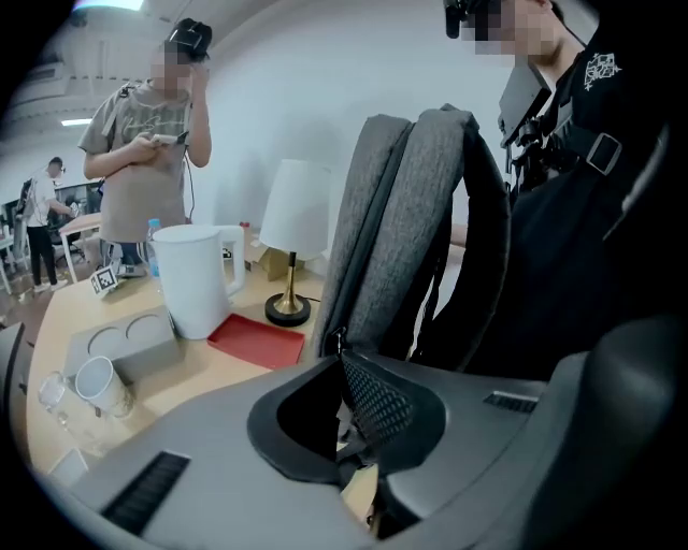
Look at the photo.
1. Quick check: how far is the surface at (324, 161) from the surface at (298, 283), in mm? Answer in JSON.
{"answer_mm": 512}
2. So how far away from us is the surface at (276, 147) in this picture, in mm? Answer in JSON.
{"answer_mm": 645}
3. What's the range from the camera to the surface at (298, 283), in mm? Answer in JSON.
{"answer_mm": 611}
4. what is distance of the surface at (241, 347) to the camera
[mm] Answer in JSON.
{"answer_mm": 295}
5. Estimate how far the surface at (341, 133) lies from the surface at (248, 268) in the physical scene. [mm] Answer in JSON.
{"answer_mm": 657}
